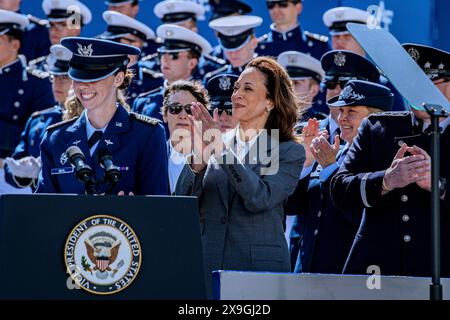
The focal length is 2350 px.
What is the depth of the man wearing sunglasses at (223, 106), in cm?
1380.0
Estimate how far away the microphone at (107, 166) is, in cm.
850.2
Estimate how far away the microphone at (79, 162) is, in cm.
847.1
